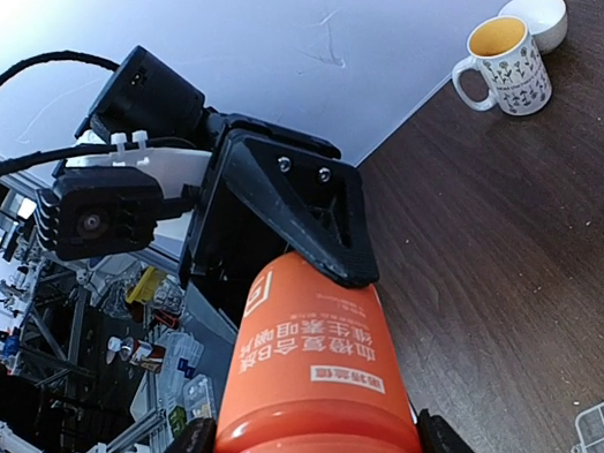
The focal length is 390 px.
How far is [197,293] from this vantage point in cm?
18.2

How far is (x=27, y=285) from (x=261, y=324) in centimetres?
421.8

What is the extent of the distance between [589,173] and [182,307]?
2.726 ft

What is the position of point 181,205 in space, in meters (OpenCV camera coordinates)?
(-0.059, -0.010, 0.186)

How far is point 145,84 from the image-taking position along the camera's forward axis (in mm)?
208

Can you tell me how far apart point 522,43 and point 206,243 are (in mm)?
433

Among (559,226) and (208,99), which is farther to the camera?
(208,99)

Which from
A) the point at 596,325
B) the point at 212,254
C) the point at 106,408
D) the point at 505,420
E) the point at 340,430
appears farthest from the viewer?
the point at 106,408

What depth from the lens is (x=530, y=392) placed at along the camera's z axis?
0.323 meters

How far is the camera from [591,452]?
0.816 feet

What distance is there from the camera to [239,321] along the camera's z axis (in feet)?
0.556

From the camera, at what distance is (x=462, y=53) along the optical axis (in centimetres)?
64.7

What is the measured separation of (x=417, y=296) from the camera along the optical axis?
1.562 ft

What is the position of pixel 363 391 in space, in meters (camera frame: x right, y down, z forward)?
(0.013, 0.036, 0.079)

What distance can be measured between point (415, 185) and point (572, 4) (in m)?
0.442

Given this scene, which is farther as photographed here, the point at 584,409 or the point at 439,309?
the point at 439,309

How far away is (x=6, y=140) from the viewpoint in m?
0.531

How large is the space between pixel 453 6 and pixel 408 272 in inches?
18.93

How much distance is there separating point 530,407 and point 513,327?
0.090 meters

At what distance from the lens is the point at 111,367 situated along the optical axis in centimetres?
286.7

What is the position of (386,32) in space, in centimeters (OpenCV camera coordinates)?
(14.2, -32.9, 59.8)

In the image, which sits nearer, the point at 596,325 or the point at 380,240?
the point at 596,325

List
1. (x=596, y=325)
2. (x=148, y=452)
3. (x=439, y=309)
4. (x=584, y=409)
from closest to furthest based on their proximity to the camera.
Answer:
(x=584, y=409) → (x=596, y=325) → (x=439, y=309) → (x=148, y=452)
